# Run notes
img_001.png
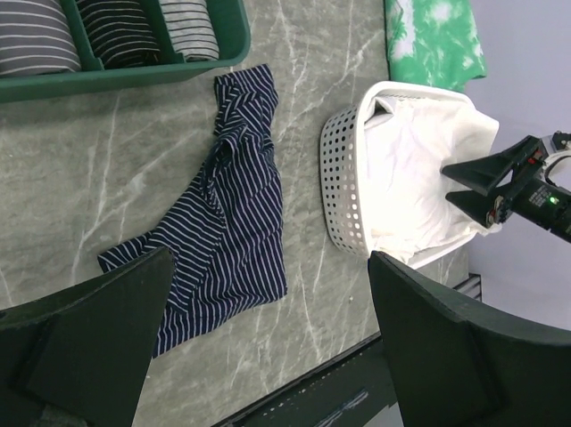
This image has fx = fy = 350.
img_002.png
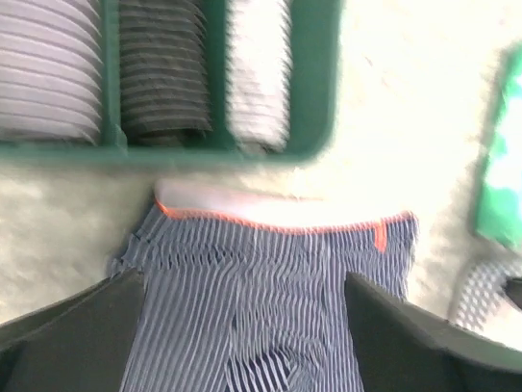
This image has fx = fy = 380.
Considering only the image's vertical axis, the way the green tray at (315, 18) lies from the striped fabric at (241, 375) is up.
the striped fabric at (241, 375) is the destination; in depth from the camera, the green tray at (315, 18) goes farther
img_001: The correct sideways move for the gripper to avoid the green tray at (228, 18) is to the right.
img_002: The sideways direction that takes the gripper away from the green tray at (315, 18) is left.
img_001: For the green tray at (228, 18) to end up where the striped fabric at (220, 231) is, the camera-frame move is 1 inch left, 7 inches down and 2 inches forward.
